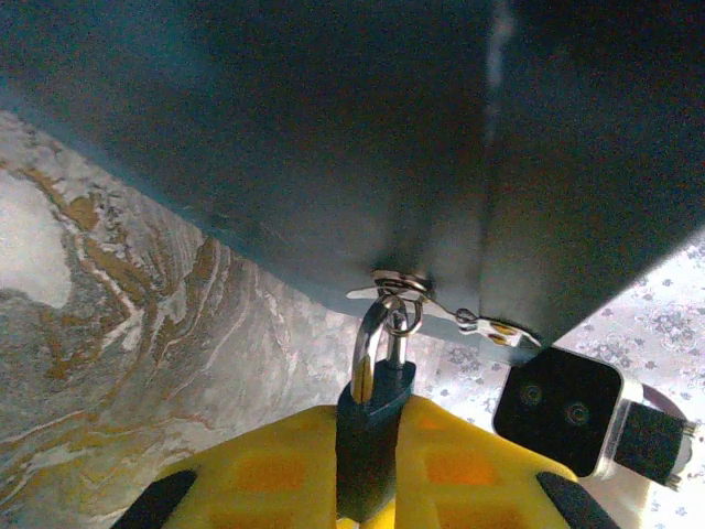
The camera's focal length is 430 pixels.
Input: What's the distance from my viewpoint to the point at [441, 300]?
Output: 3.9 in.
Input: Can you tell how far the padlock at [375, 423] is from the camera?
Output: 3.2 in.
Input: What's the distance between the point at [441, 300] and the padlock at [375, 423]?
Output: 1.3 in.
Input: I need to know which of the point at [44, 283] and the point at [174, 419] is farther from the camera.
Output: The point at [174, 419].
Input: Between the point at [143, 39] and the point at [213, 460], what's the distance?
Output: 2.3 in.
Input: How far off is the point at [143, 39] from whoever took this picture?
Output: 1.5 in.
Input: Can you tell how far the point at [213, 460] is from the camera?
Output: 2.6 in.
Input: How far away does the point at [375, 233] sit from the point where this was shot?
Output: 2.8 in.
